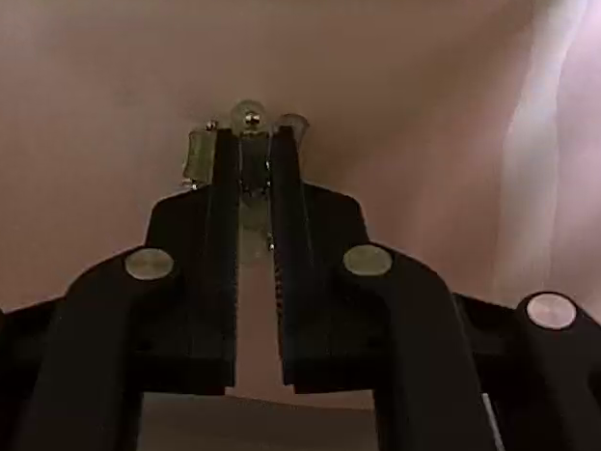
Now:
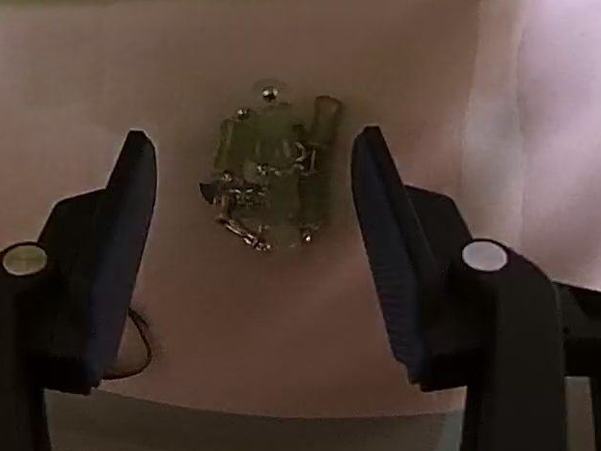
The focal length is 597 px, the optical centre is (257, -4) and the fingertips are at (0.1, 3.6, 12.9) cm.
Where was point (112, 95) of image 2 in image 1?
[171, 86]
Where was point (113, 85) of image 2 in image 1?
[172, 76]
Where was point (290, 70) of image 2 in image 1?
[348, 74]
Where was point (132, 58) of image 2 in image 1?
[193, 51]
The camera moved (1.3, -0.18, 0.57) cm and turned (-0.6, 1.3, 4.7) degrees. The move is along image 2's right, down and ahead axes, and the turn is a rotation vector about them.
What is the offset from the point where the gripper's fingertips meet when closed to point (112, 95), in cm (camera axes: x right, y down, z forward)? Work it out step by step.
Match in image 1: (171, 86)
Lens distortion: small
Corrected for the turn = (171, 86) rotated by (0.6, -1.3, -4.7) degrees = (165, 87)
Disparity in x = 165 − 112 = 53 px
Pixels from centre = 165 − 257 = -92 px
Depth = (focal length × move right − pixels from centre × move ahead) / disparity = (597 × 1.3 − (-92) × 0.57) / 53 = (776.1 − (-52.44)) / 53 = 828.54 / 53 = 15.6 cm
Right of the camera ≈ -3.9 cm
Down from the camera ≈ 2.7 cm
From the fingertips = (right, down, depth) − fingertips = (-3.9, 2.7, 15.6) − (0.1, 3.6, 12.9) = (-4.0, -0.9, 2.7) cm
Between the fingers? no
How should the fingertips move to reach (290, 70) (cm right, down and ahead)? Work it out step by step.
Match in image 1: (348, 74)
Lens distortion: small
Corrected for the turn = (348, 74) rotated by (0.6, -1.3, -4.7) degrees = (340, 60)
Disparity in x = 340 − 290 = 50 px
Pixels from centre = 340 − 257 = 83 px
Depth = (focal length × move right − pixels from centre × move ahead) / disparity = (597 × 1.3 − 83 × 0.57) / 50 = (776.1 − 47.31) / 50 = 728.79 / 50 = 14.6 cm
Right of the camera = (x − centre x) × depth / focal length = (290 − 257) × 14.6 / 597 = 0.8 cm
Down from the camera = (y − centre y) × depth / focal length = (70 − (-4)) × 14.6 / 597 = 1.8 cm
From the fingertips = (right, down, depth) − fingertips = (0.8, 1.8, 14.6) − (0.1, 3.6, 12.9) = (0.7, -1.8, 1.7) cm
Between the fingers? no
